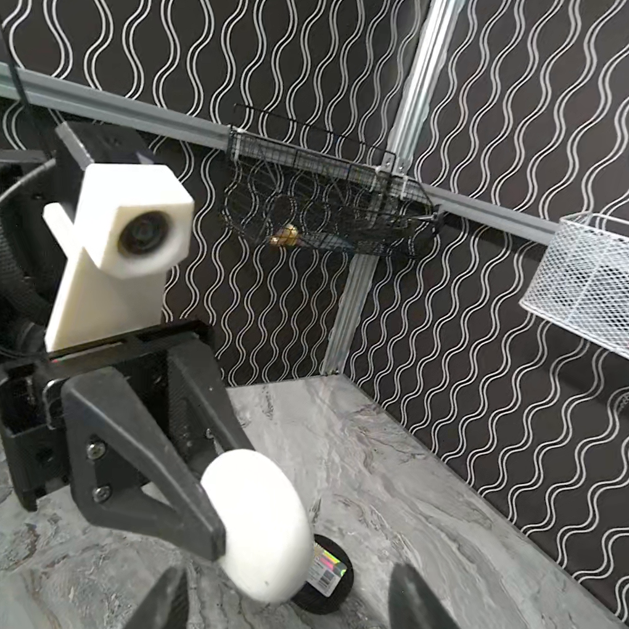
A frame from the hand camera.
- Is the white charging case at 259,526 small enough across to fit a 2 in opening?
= yep
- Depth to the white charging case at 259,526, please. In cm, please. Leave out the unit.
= 13.4
